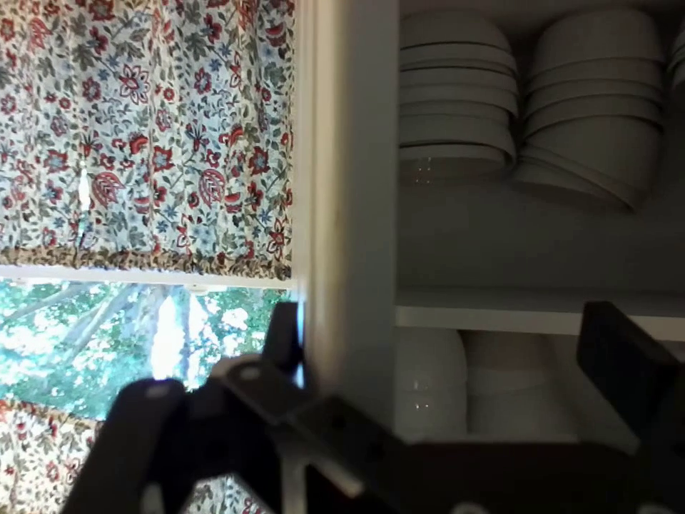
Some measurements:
Which lies at a shorter distance from the camera: the surface at x=172, y=209 or the surface at x=78, y=339? Tell me briefly. -> It's the surface at x=172, y=209.
what depth is the surface at x=509, y=174 at
Tell me briefly. -> 612 millimetres from the camera.
i need the depth for the surface at x=473, y=33
Tell me briefly. -> Depth: 561 millimetres.
What is the distance between the surface at x=163, y=350 and the surface at x=509, y=174, measured point to point? Tell me briefly. -> I'd say 671 millimetres.
What is the distance between the camera and the surface at x=555, y=360? Tell me briefly. -> The surface at x=555, y=360 sits about 598 millimetres away.
